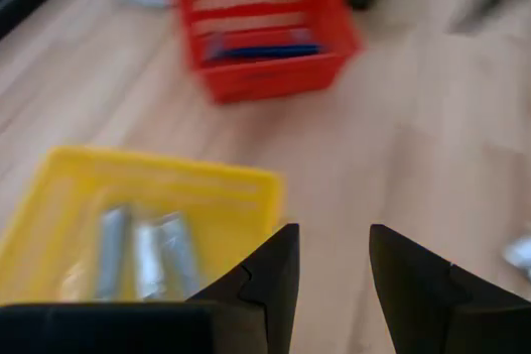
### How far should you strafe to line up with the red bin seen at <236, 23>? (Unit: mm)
85 mm to the left

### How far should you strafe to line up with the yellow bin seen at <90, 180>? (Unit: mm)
164 mm to the left

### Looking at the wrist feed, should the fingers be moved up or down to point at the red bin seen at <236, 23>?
up

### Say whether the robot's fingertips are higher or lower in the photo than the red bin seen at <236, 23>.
lower

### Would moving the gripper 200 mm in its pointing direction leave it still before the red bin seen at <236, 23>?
yes

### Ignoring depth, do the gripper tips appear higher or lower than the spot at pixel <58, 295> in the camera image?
higher

